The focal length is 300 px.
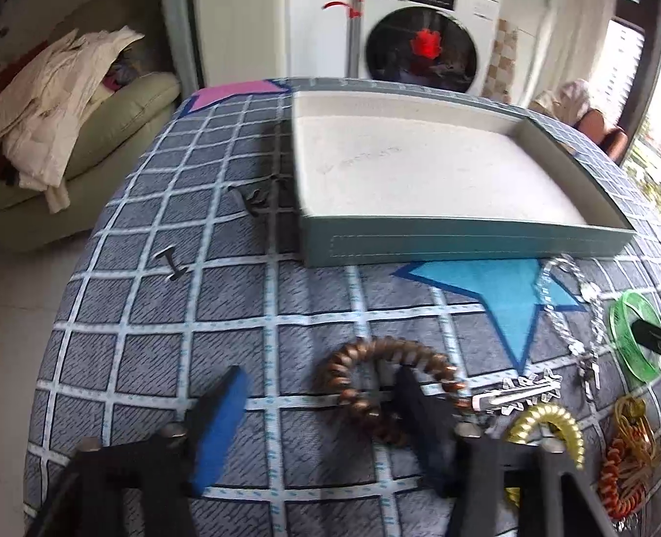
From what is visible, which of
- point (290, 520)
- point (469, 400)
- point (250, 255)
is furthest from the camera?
point (250, 255)

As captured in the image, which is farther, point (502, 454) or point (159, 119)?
point (159, 119)

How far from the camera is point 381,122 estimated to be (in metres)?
0.278

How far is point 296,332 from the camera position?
13.5 cm

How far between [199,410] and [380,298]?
99 mm

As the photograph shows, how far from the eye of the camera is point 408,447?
10.3 cm

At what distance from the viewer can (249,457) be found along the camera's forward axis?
99 millimetres

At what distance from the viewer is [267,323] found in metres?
0.137

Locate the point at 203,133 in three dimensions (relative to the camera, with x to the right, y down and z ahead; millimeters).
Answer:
(-131, -144, 274)

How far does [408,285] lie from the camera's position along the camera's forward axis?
0.507 ft

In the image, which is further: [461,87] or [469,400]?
[461,87]

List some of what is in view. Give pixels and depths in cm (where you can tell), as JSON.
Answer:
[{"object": "silver hair clip", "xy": [517, 394], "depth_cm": 11.3}, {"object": "orange coil", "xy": [624, 467]}, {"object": "brown spiral bracelet", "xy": [341, 385]}, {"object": "empty green tray", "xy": [463, 243], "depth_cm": 15.2}]

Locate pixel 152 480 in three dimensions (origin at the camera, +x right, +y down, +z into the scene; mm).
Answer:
(-43, 51, 50)

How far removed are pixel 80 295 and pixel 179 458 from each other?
0.149 m

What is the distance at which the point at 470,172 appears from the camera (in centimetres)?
22.6

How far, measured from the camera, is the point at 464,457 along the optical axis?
6.2cm

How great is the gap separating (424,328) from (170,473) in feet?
0.399

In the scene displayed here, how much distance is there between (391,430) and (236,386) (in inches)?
2.38
